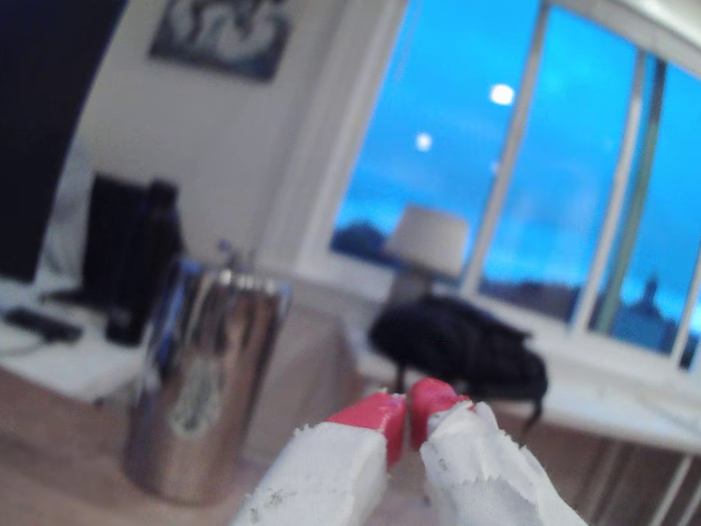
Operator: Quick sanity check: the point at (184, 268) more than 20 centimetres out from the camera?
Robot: yes
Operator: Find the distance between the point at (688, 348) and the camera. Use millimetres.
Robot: 1550
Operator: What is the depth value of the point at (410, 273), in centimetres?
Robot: 131.5
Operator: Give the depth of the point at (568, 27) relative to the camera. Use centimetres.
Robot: 148.8
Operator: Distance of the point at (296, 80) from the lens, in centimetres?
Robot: 145.4
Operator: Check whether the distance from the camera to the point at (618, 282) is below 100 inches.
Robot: yes
